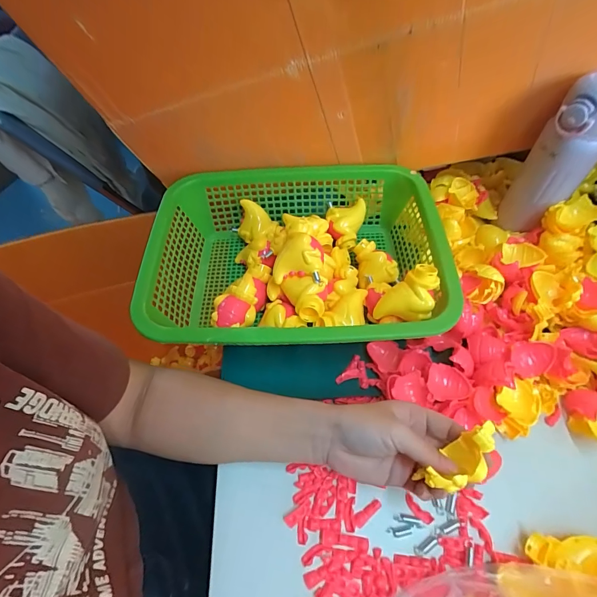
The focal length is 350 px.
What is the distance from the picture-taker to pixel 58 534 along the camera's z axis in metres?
0.233

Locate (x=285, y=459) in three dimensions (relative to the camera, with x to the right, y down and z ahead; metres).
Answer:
(-0.013, 0.150, 0.325)

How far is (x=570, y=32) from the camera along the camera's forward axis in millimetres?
335

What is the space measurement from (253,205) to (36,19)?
11.09 inches

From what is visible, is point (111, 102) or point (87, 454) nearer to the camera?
point (87, 454)

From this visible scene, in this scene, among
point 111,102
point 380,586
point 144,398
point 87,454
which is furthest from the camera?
point 111,102

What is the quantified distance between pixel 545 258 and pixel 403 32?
0.299m

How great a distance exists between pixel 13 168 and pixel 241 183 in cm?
57.4

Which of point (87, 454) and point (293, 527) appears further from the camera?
point (293, 527)

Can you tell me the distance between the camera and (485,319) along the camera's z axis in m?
0.418

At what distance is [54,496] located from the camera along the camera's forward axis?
0.236 metres

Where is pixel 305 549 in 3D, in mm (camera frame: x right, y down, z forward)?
(7, 231, 321)

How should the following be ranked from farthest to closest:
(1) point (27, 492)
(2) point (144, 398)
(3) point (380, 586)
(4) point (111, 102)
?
(4) point (111, 102)
(2) point (144, 398)
(3) point (380, 586)
(1) point (27, 492)

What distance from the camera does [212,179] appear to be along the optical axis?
0.484 metres

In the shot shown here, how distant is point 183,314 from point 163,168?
0.227m

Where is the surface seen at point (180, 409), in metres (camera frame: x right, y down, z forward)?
(-0.117, 0.110, 0.346)

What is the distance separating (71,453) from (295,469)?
20.1 centimetres

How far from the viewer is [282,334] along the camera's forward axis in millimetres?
346

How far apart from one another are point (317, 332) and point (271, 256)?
149mm

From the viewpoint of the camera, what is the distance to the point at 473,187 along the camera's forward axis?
505mm

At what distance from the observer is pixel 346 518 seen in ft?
1.084

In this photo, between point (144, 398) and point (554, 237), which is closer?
point (144, 398)

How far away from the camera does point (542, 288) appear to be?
1.374ft
